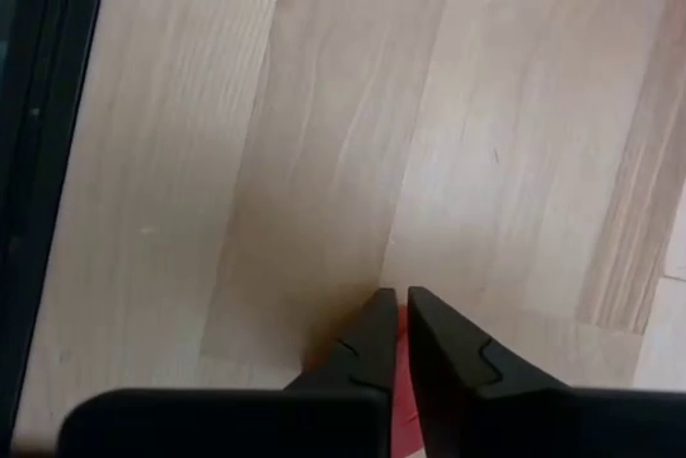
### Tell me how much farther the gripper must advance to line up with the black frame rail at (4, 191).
0.006 m

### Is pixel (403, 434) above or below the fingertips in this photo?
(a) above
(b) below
(b)

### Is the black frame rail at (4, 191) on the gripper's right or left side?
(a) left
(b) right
(a)

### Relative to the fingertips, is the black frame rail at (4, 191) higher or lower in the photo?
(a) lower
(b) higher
(b)

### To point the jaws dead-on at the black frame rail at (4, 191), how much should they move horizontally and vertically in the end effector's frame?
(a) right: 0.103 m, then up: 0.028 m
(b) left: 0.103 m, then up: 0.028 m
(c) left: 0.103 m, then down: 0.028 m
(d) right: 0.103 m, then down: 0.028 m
(b)

